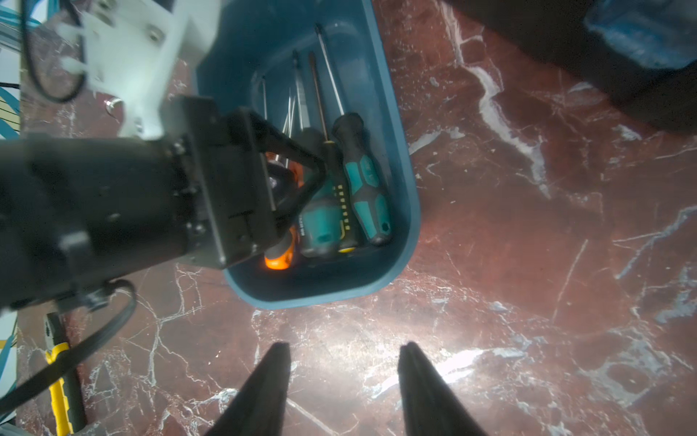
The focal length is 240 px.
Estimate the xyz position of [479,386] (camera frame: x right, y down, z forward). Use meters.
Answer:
(0.108, 0.126, 0.193)

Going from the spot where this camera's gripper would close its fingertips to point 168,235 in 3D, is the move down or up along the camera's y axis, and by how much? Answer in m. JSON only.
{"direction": "up", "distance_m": 0.042}

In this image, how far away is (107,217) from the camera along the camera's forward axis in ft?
0.323

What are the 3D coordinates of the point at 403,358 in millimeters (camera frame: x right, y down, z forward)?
(22, 50, 91)

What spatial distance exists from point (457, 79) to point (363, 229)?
0.465 ft

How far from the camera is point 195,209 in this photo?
0.116m

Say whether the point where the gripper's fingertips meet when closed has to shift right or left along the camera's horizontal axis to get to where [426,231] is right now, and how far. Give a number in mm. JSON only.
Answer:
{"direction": "right", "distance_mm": 71}

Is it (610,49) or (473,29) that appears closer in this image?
(610,49)

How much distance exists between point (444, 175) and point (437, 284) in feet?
0.281

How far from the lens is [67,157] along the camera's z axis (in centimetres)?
9.5

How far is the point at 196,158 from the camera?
0.368ft

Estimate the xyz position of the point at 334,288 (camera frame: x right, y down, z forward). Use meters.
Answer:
(-0.006, 0.048, 0.173)

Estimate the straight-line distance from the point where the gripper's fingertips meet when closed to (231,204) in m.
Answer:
0.083

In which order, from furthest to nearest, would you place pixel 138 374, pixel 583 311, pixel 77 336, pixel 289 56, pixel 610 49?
pixel 77 336 → pixel 138 374 → pixel 289 56 → pixel 583 311 → pixel 610 49

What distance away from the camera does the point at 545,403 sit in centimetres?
17.8

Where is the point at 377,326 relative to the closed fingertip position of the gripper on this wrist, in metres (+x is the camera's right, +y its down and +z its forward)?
(0.031, 0.043, 0.128)

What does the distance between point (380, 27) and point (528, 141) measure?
0.525 feet

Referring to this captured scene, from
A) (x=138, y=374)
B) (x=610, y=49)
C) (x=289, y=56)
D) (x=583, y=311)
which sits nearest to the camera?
(x=610, y=49)

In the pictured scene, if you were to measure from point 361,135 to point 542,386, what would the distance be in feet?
0.741

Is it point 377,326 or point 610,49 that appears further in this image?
point 377,326

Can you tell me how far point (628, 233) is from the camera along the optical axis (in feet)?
0.542

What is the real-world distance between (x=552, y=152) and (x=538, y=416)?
181 millimetres

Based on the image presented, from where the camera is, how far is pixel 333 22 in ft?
0.774

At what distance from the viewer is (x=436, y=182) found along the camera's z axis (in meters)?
0.209

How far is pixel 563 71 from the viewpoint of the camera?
0.180m

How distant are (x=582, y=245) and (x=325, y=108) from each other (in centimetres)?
23.3

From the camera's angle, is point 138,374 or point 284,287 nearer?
point 284,287
